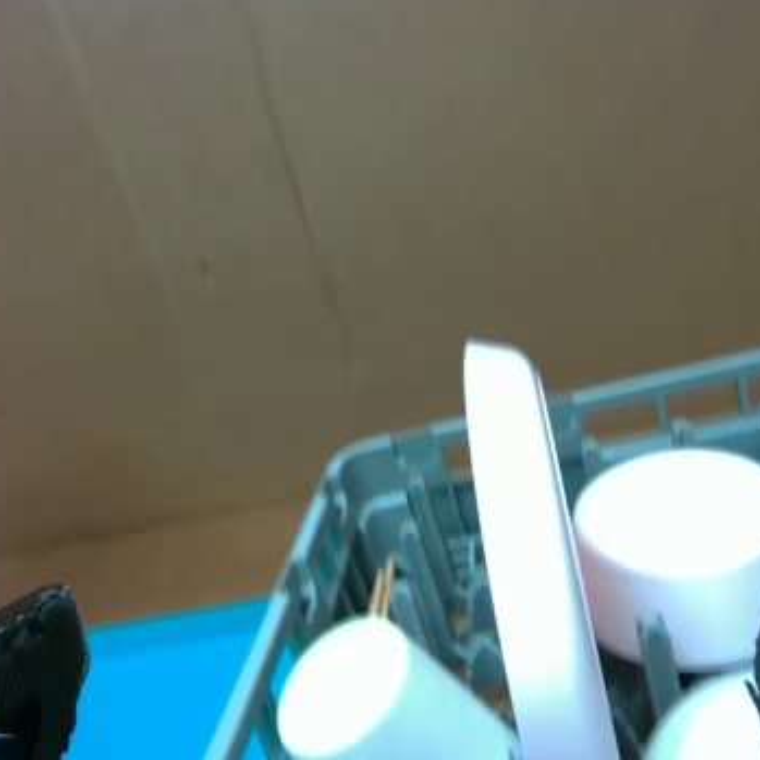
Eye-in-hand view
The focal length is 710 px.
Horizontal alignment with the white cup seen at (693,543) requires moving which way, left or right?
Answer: Right
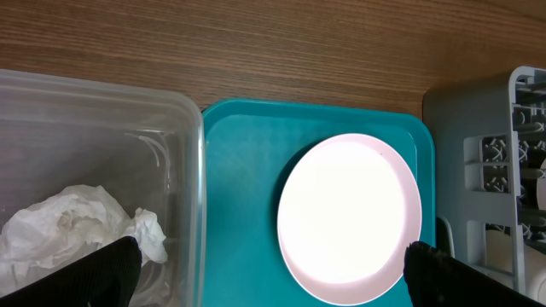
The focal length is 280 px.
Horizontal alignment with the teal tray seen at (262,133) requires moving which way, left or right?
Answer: Left
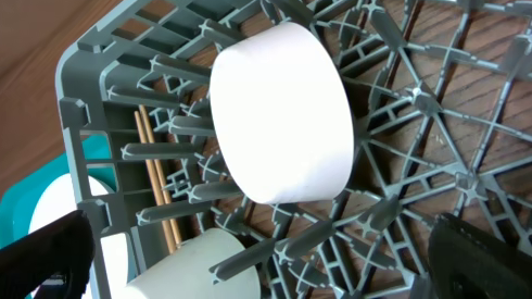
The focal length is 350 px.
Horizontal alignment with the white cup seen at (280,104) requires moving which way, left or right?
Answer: Right
